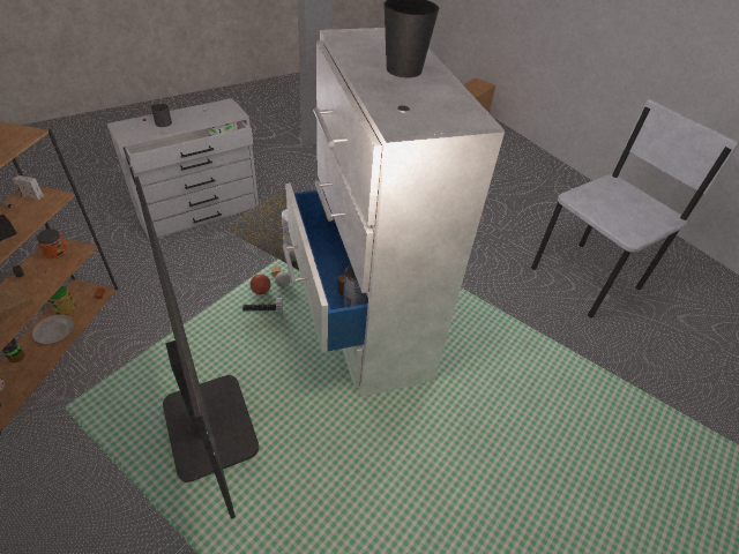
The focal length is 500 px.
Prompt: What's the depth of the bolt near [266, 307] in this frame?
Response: Approx. 131.8 centimeters.

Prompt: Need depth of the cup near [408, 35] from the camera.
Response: Approx. 80.8 centimeters.

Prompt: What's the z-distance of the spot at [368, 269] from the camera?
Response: Approx. 90.6 centimeters.

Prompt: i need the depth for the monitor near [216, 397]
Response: Approx. 114.2 centimeters.

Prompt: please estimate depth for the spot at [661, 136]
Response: Approx. 222.6 centimeters.

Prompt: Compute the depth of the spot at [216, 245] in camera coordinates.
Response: Approx. 261.4 centimeters.

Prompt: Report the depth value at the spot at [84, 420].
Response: Approx. 109.2 centimeters.

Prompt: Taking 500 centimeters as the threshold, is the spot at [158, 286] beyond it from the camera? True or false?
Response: False.

